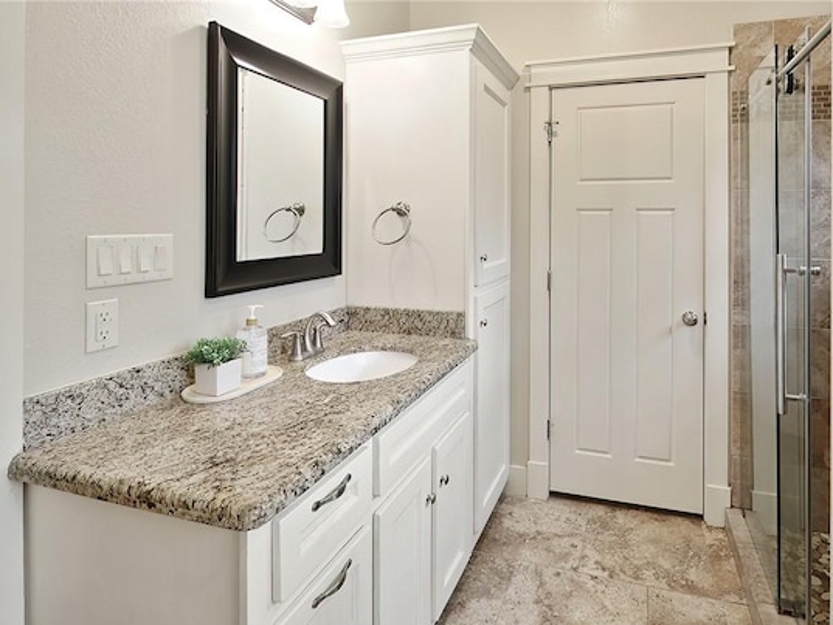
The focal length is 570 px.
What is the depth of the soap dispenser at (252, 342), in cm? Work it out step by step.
Endpoints: (249, 306), (258, 377)
Physical size ≈ 20.0 cm
Size in pixels = sqrt((258 - 249)^2 + (377 - 306)^2) = 72 px
Distance = focal length * physical size / size in pixels = 570 * 20.0 / 72 = 158.3 cm
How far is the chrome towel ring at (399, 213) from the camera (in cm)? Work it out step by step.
Endpoints: (391, 204), (391, 245)
Physical size ≈ 16.0 cm
Size in pixels = 245 - 204 = 41 px
Distance = focal length * physical size / size in pixels = 570 * 16.0 / 41 = 222.4 cm
